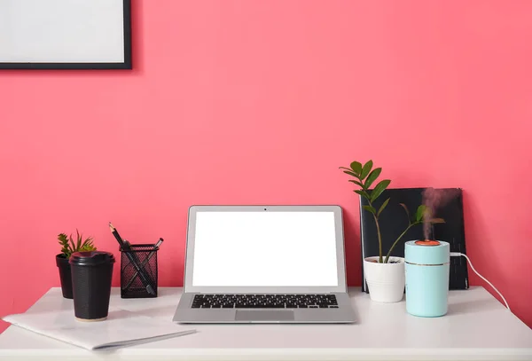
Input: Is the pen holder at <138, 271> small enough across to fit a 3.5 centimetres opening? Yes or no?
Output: No
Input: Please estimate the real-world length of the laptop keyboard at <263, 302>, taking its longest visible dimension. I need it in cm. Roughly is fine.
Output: Approx. 27 centimetres
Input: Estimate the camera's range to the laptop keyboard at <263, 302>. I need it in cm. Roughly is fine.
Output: Approx. 160 centimetres
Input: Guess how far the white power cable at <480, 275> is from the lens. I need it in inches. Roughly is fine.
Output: Approx. 68 inches
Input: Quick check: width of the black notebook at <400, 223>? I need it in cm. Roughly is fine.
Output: Approx. 22 centimetres
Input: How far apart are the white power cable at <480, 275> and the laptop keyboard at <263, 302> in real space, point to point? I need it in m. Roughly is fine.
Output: Approx. 0.46 metres
